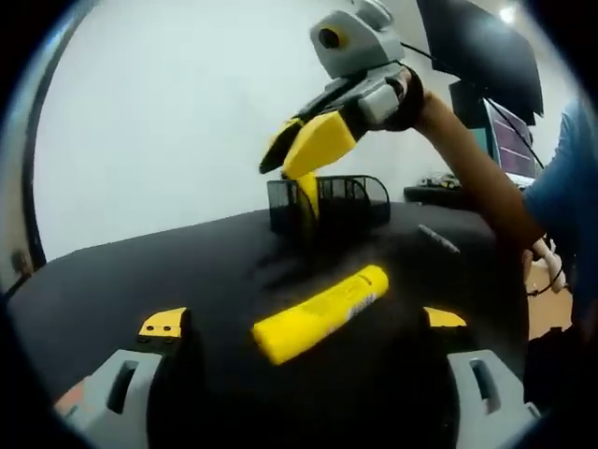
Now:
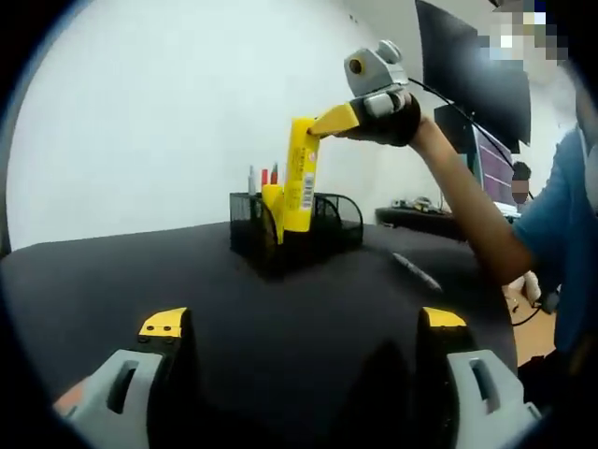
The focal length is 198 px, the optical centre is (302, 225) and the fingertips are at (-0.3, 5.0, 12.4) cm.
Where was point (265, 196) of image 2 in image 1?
[300, 182]
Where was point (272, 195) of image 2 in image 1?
[306, 181]
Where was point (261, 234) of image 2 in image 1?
[299, 218]
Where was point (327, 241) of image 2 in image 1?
[357, 220]
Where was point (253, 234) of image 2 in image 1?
[291, 219]
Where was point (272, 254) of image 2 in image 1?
[310, 237]
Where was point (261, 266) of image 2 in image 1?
[299, 248]
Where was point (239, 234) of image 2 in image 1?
[279, 219]
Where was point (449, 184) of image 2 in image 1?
[457, 158]
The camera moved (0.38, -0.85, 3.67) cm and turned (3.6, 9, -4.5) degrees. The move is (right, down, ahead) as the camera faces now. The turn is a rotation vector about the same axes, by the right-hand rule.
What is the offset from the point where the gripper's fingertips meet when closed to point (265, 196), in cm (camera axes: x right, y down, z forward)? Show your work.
In image 1: (300, 182)
Lens distortion: small
Corrected for the turn = (300, 182) rotated by (-3.6, -9, 4.5) degrees = (272, 193)
Disparity in x = 272 − 265 = 7 px, too small to triangulate
Depth by eye ≈ 26.5 cm
Right of the camera = (x − centre x) × depth ÷ focal length = (265 − 302) × 26.5 ÷ 198 = -5.0 cm
Down from the camera = (y − centre y) × depth ÷ focal length = (196 − 225) × 26.5 ÷ 198 = -3.9 cm
Offset = (right, down, depth) − fingertips = (-5.0, -3.9, 26.5) − (-0.3, 5.0, 12.4) = (-4.7, -8.9, 14.1) cm
Between the fingers? no
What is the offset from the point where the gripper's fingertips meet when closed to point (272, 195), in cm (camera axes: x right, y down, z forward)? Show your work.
In image 1: (306, 181)
Lens distortion: small
Corrected for the turn = (306, 181) rotated by (-3.6, -9, 4.5) degrees = (278, 193)
Disparity in x = 278 − 272 = 6 px, too small to triangulate
Depth by eye ≈ 26.3 cm
Right of the camera = (x − centre x) × depth ÷ focal length = (272 − 302) × 26.3 ÷ 198 = -4.0 cm
Down from the camera = (y − centre y) × depth ÷ focal length = (195 − 225) × 26.3 ÷ 198 = -4.0 cm
Offset = (right, down, depth) − fingertips = (-4.0, -4.0, 26.3) − (-0.3, 5.0, 12.4) = (-3.7, -9.0, 13.9) cm
Between the fingers? no
